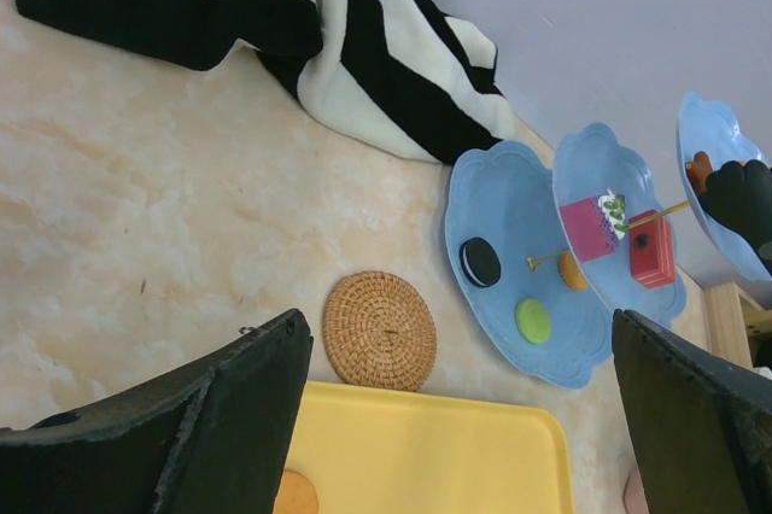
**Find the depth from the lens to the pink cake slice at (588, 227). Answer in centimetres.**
40.4 centimetres

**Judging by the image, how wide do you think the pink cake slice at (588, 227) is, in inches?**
1.3 inches

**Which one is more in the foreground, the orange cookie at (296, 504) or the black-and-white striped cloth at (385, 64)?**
the orange cookie

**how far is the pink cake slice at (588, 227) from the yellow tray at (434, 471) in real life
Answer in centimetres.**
21.4 centimetres

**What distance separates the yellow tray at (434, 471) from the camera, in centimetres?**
37.2 centimetres

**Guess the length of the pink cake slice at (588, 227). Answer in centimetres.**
4.7 centimetres

